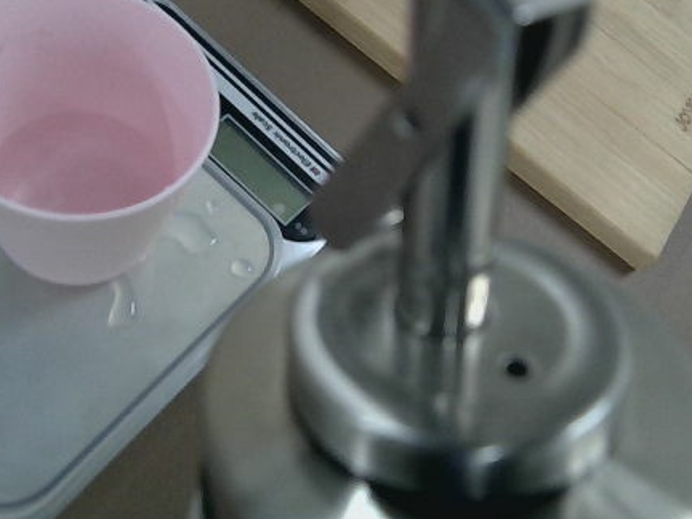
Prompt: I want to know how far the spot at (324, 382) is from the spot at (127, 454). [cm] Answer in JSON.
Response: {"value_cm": 19.4}

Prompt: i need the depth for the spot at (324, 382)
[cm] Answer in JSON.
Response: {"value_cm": 11.8}

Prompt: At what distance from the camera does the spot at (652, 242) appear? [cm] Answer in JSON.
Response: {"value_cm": 37.6}

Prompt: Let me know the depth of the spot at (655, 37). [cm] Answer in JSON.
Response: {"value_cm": 42.7}

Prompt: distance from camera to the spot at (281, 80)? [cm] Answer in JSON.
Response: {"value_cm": 36.4}

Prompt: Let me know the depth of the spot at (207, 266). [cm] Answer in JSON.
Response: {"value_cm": 28.1}

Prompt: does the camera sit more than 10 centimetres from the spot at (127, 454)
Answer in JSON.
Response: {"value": true}

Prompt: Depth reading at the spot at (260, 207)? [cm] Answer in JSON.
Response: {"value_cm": 29.6}

